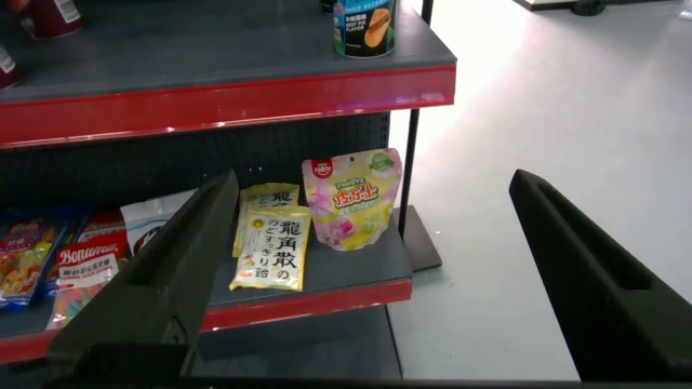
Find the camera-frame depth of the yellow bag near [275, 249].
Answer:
roughly 69.7 cm
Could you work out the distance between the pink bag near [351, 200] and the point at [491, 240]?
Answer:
roughly 92.1 cm
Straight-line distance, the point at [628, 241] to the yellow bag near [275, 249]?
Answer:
roughly 140.1 cm
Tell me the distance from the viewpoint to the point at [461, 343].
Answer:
roughly 110.4 cm
